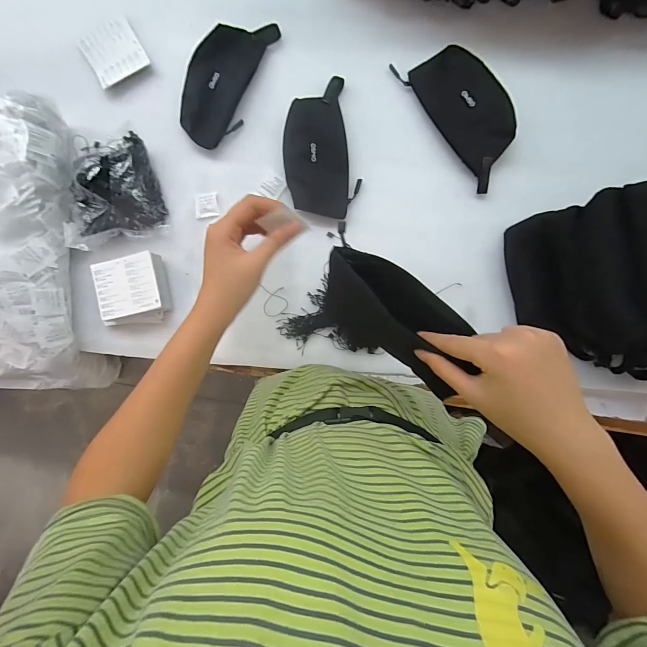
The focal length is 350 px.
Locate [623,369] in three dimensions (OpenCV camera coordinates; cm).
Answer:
(42.6, 6.5, 50.1)

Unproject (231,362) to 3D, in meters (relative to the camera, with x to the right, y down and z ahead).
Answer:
(-0.148, 0.063, 0.563)

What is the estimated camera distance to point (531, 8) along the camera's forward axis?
547 millimetres

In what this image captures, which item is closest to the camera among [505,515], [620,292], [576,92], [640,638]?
[640,638]

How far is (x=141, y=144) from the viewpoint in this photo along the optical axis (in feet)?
1.875

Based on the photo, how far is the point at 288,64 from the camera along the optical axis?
57.7 cm

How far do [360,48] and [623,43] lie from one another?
0.395 metres

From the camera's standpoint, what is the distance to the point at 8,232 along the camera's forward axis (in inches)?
20.59

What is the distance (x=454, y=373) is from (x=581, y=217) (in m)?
0.351

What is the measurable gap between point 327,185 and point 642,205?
15.90 inches

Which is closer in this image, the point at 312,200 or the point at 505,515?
the point at 312,200

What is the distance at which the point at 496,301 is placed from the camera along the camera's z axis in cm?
52.8

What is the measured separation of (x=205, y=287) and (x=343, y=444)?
193mm

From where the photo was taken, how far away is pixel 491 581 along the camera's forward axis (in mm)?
207

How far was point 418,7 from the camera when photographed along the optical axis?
0.557m

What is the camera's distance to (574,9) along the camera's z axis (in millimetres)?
542

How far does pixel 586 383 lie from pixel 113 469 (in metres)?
0.626

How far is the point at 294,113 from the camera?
54.0cm

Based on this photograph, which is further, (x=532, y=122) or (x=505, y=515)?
(x=505, y=515)

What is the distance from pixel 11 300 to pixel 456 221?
69.1cm

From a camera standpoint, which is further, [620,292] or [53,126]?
[53,126]

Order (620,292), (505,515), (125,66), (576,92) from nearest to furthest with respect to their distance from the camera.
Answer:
(620,292) → (576,92) → (125,66) → (505,515)

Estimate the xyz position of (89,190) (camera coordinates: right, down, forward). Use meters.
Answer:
(-0.359, -0.204, 0.540)
